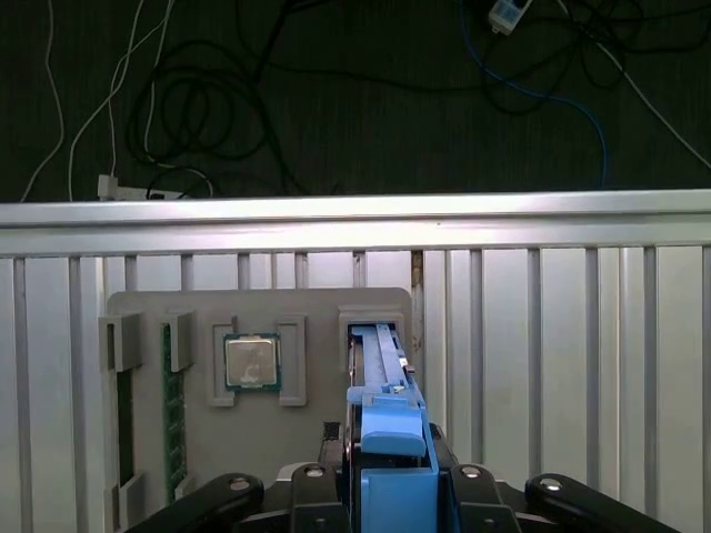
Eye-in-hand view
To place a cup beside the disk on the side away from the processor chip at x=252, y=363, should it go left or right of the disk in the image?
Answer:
Right
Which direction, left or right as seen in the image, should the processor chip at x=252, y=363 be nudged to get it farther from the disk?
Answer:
Left
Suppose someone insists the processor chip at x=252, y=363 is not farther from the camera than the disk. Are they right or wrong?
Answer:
Wrong
